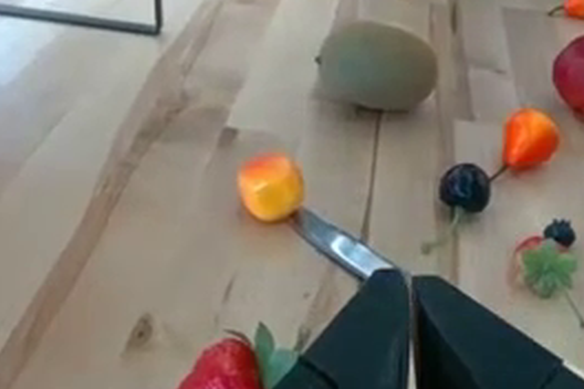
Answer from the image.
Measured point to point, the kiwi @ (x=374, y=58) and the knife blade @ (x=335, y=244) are 132 millimetres apart.
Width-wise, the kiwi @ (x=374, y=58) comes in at 70 millimetres.
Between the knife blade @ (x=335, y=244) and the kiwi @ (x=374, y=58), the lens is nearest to the knife blade.
